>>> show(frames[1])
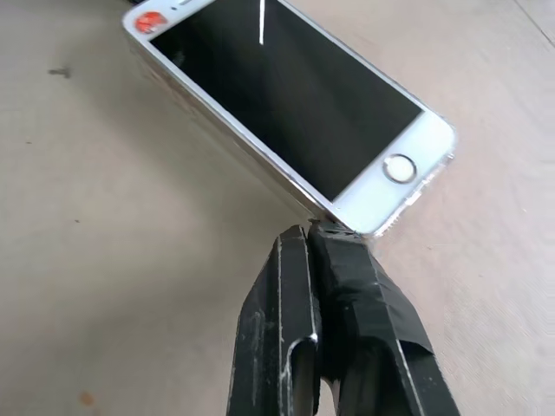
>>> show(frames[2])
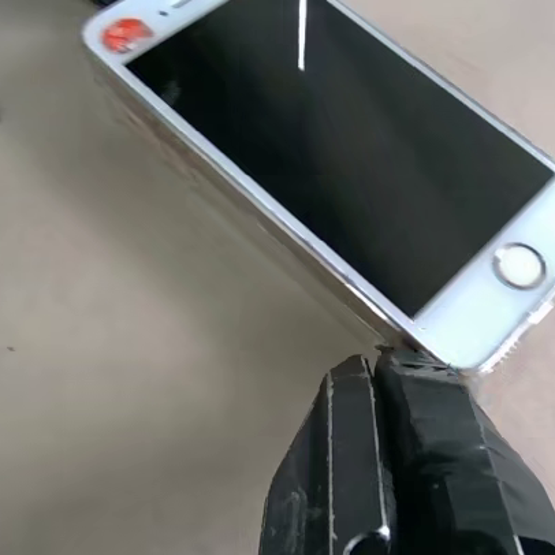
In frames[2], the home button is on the right.
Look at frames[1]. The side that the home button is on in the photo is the right.
